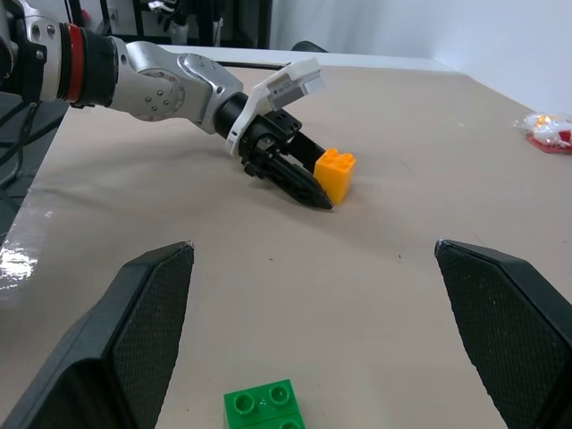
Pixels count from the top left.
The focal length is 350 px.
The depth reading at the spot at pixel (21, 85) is 262 millimetres.
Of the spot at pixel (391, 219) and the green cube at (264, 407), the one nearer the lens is the green cube at (264, 407).
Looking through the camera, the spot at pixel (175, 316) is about 85 millimetres away.
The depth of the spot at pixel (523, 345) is 68 millimetres.
